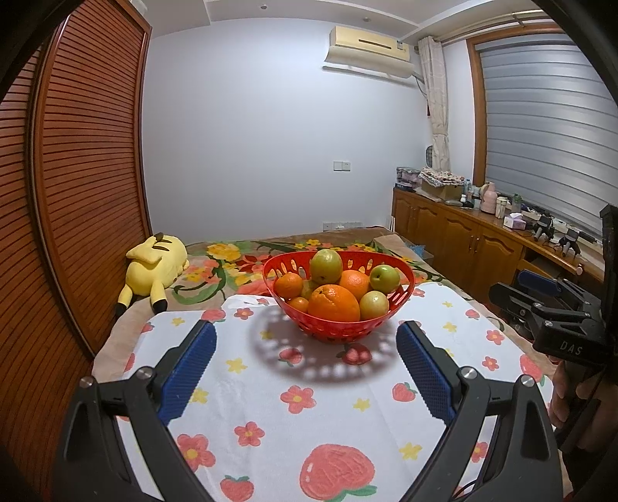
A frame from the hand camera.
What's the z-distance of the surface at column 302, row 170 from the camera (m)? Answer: 2.058 m.
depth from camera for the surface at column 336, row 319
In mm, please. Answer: 319 mm.
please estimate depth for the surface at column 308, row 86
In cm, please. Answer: 172.8 cm.
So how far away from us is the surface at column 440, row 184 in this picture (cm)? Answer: 157.6 cm.
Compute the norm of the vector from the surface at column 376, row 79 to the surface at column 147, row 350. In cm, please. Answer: 258.3 cm.
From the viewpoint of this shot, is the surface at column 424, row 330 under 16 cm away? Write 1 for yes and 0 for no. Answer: 0
